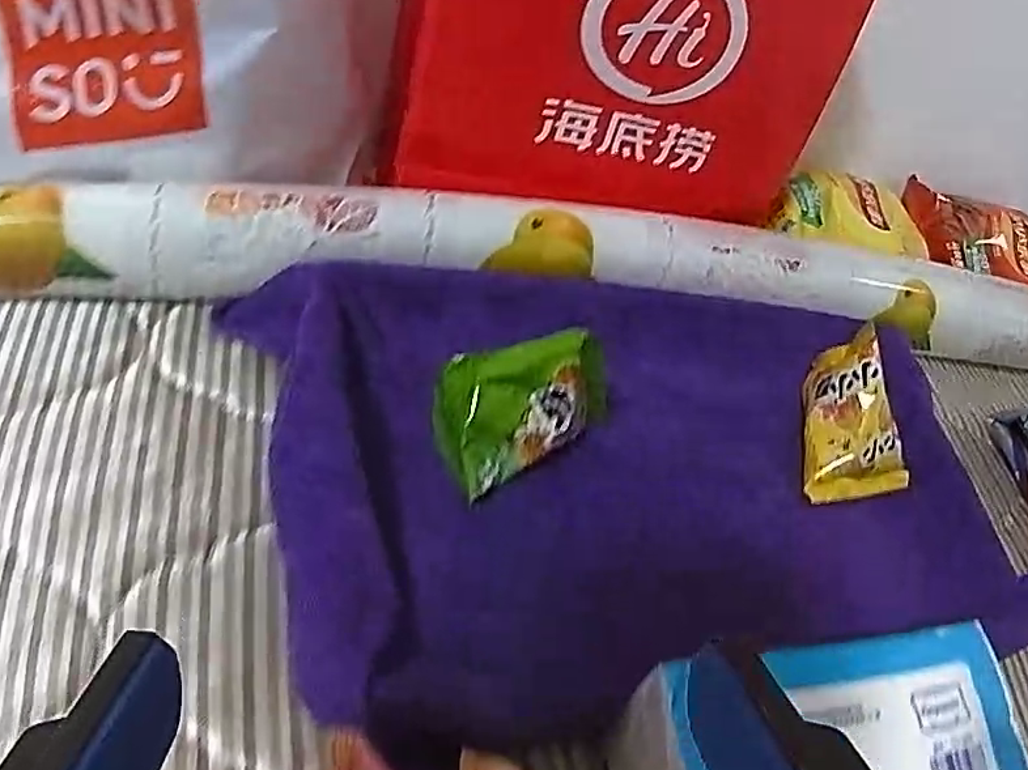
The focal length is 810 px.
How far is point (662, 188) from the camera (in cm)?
41.7
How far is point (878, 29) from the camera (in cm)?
46.6
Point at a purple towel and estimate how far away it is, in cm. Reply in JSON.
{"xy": [510, 619], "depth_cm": 29.6}
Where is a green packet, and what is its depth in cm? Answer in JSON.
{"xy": [510, 405], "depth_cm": 31.6}
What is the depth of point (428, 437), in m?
0.346
